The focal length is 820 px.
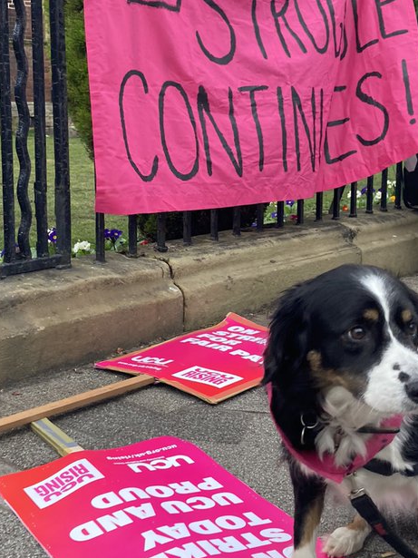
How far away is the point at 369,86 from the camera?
4872 millimetres

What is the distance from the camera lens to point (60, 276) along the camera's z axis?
3750 mm

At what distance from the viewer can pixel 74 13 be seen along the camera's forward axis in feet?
13.9

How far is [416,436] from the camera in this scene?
203 cm

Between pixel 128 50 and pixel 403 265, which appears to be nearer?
pixel 128 50

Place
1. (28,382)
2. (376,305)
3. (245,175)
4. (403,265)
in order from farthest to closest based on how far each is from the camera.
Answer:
(403,265) → (245,175) → (28,382) → (376,305)

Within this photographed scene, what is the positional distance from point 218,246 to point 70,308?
3.61 ft

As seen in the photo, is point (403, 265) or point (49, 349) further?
point (403, 265)

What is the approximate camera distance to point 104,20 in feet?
11.5

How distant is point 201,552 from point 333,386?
0.67 meters

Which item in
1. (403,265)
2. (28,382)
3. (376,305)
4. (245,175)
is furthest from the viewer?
(403,265)

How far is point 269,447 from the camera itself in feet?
9.78

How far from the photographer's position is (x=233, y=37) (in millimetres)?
4118

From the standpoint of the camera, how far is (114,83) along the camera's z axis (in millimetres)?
3594

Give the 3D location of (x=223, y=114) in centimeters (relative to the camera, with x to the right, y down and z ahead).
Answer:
(7, -83, 410)

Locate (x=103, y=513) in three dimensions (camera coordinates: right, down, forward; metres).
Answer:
(-0.31, 0.69, 2.44)

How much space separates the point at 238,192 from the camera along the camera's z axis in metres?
4.25

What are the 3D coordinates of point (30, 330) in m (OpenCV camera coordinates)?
(-0.75, 0.21, 3.45)

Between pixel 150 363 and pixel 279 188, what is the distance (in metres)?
1.36

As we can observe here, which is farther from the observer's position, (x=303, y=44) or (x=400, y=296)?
(x=303, y=44)

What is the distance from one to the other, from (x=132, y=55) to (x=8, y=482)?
6.42 ft

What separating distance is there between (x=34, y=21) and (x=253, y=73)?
119 cm

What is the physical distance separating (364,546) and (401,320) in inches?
31.1
